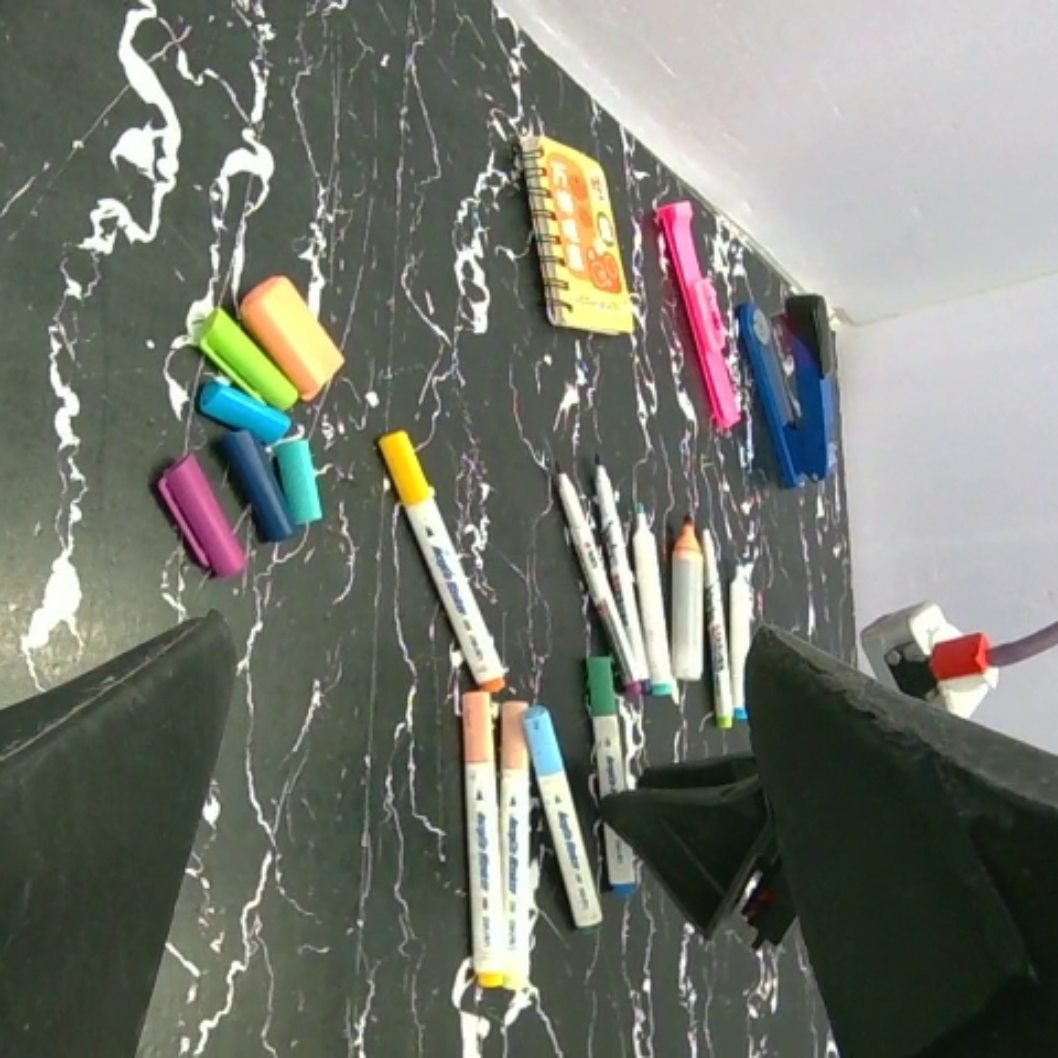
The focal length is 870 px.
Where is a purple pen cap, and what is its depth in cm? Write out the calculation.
Position in the image: (184, 486)
Edge pixels: (172, 465), (231, 577)
Size in the image = sqrt((231 - 172)^2 + (577 - 465)^2) = 127 px
Physical size ≈ 4.1 cm
Distance = focal length * physical size / size in the image = 870 * 4.1 / 127 = 28.1 cm
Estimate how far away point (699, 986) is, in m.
0.503
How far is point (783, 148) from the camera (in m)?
0.632
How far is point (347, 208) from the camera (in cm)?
36.4
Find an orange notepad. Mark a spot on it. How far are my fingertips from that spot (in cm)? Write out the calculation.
Where the fingertips would meet: at (482, 645), depth ≈ 14.9 cm
Orange notepad: at (576, 230), depth ≈ 48.2 cm
Ahead = object depth - fingertip depth = 48.2 - 14.9 = 33.3 cm
Right of the fingertips ≈ 4.8 cm
Down from the fingertips ≈ -18.9 cm
Distance = sqrt(ahead^2 + right^2 + down^2) = sqrt(33.3^2 + 4.8^2 + (-18.9)^2) = 38.6 cm
